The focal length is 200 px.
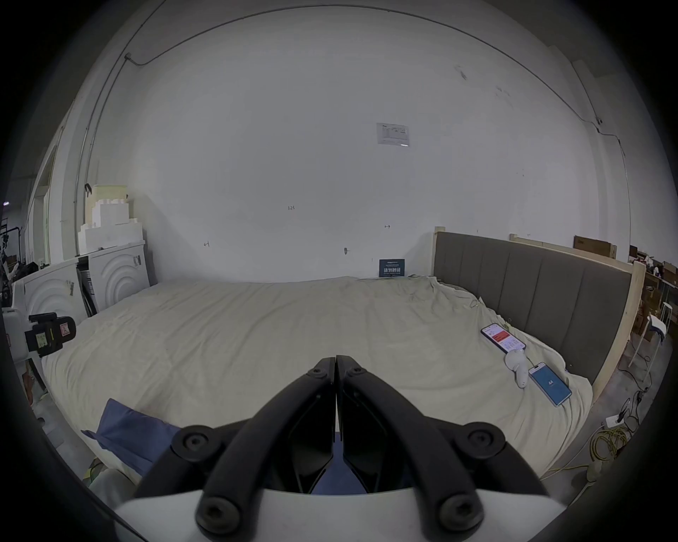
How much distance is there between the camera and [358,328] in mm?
656

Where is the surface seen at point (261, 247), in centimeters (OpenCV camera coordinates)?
(-50.4, -15.9, 124.2)

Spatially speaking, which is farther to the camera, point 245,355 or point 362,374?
point 245,355

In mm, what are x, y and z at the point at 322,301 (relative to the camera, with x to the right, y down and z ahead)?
(-74, 135, 888)

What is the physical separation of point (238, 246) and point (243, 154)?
0.63 meters

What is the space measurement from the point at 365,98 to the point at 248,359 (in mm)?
1575

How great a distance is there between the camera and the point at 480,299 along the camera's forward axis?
0.72m

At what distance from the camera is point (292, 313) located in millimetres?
768

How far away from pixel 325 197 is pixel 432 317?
3.008 feet

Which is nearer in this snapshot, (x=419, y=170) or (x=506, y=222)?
(x=419, y=170)

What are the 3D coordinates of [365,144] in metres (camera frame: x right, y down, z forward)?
(0.167, -0.814, 1.116)

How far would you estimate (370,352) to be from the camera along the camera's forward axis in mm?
528

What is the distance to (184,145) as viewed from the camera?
1.02 m

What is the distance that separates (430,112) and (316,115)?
2.676ft

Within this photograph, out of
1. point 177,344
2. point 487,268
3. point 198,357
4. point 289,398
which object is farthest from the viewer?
point 487,268

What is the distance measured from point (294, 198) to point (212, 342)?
95.0cm

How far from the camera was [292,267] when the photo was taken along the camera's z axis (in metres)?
1.28

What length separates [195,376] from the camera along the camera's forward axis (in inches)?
15.08

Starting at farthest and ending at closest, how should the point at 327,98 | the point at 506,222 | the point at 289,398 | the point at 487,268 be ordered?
the point at 506,222 → the point at 327,98 → the point at 487,268 → the point at 289,398

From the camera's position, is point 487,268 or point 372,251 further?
point 372,251

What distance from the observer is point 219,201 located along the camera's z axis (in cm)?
115.9

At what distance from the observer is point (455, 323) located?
2.036 ft

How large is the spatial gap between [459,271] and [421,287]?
0.732ft
